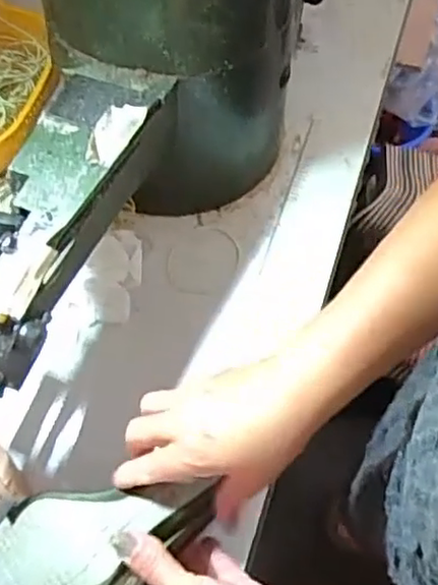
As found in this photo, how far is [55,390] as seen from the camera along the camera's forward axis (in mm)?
575

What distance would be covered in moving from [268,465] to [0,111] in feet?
1.395

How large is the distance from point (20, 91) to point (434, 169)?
907 mm

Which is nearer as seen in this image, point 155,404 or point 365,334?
point 365,334

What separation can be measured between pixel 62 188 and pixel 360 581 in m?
0.972

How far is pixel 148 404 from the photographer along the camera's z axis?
48.2 cm

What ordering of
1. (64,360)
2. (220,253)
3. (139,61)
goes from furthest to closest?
(220,253), (64,360), (139,61)

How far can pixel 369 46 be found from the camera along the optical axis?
0.764 metres

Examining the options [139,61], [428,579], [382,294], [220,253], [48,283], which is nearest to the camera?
[428,579]

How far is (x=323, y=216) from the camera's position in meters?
0.657

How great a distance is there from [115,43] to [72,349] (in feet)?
0.866

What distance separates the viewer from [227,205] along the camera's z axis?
0.667 meters

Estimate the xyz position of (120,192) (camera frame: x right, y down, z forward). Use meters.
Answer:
(-0.071, -0.072, 0.475)

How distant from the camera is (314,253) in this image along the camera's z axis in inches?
24.73

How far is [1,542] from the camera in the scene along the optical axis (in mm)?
465

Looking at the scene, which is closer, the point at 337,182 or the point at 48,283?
the point at 48,283

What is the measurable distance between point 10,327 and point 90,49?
0.225 meters

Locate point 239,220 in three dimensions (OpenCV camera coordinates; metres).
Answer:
(0.020, -0.072, 0.659)

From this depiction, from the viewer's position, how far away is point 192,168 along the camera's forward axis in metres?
0.623

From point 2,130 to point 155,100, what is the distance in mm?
201

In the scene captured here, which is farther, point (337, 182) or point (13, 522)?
point (337, 182)

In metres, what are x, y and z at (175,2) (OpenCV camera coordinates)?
(-0.030, -0.198, 0.438)

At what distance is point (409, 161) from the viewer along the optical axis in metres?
1.305
